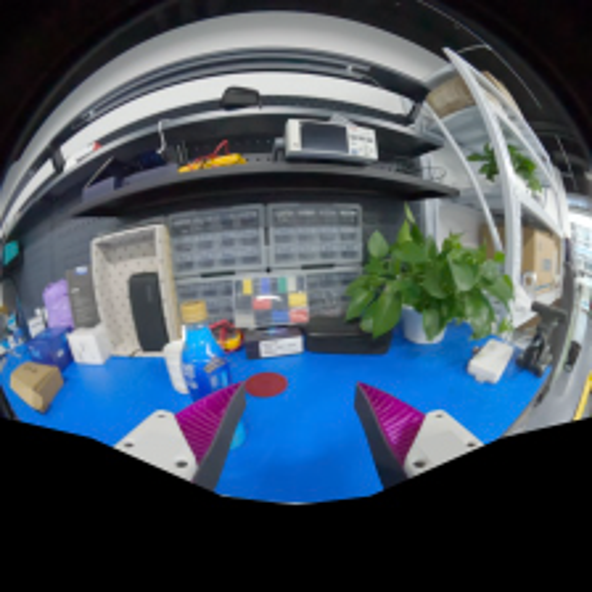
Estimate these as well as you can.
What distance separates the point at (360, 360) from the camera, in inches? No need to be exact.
approx. 21 in
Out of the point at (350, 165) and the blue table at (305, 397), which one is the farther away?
the point at (350, 165)
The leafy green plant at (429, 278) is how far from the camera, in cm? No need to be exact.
approx. 39 cm
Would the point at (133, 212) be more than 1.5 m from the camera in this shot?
nope
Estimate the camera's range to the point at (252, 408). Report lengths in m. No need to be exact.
approx. 0.37 m
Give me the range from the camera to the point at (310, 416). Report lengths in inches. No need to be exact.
approx. 14 in
